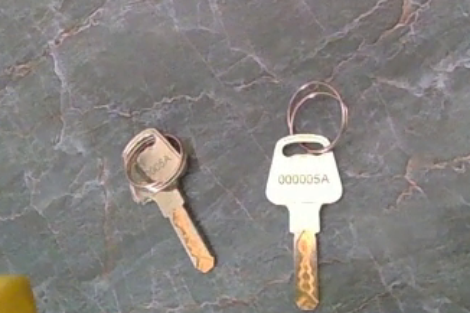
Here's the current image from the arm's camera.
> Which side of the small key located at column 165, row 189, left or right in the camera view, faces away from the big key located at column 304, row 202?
left
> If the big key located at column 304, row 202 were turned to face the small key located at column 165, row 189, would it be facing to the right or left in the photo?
left
